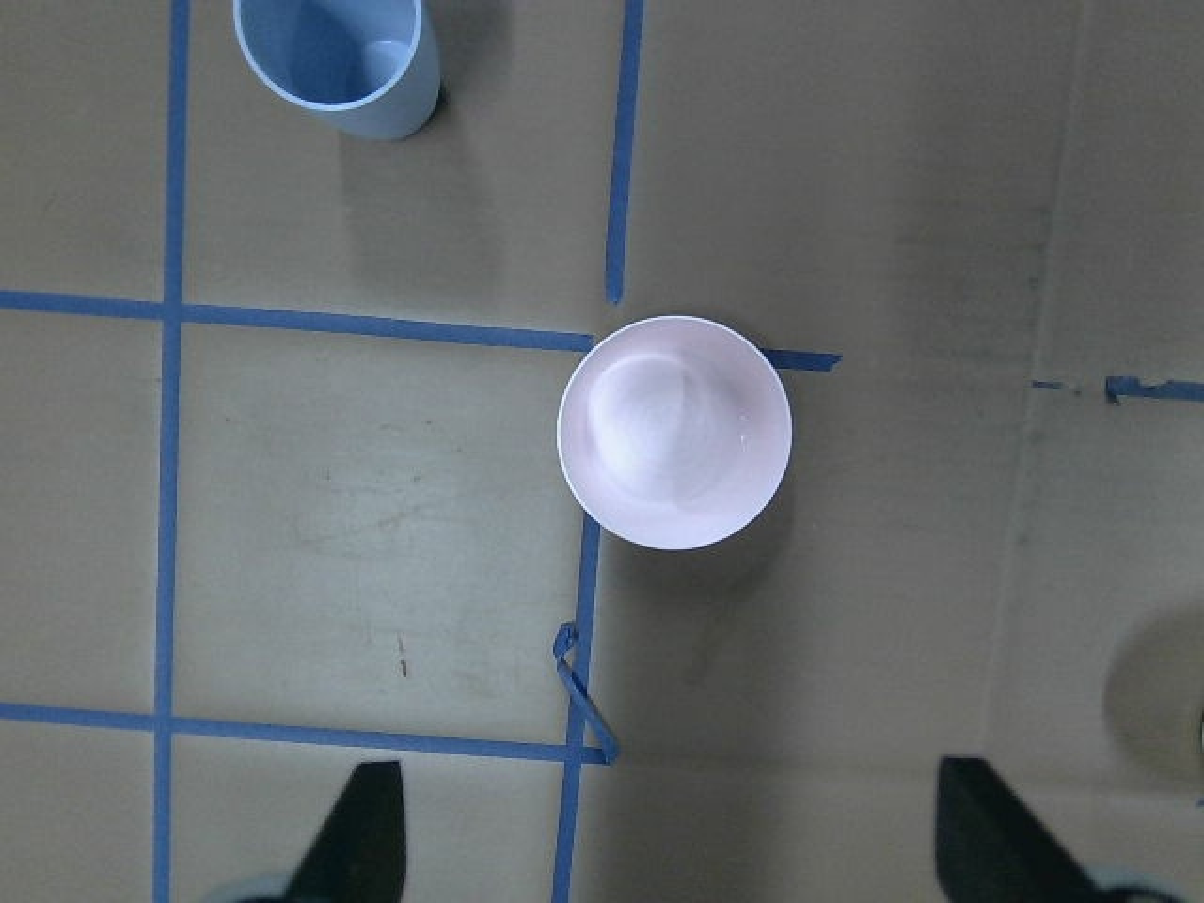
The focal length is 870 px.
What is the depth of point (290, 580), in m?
0.495
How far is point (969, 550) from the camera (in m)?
0.494
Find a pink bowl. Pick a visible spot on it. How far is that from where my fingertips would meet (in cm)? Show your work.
Where the fingertips would meet: pixel (674, 767), depth ≈ 16.0 cm
Pink bowl: pixel (672, 433), depth ≈ 48.4 cm
Ahead = object depth - fingertip depth = 48.4 - 16.0 = 32.4 cm
Right of the fingertips ≈ 2.3 cm
Down from the fingertips ≈ -6.8 cm
Distance = sqrt(ahead^2 + right^2 + down^2) = sqrt(32.4^2 + 2.3^2 + (-6.8)^2) = 33.2 cm
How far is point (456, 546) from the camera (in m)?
0.493
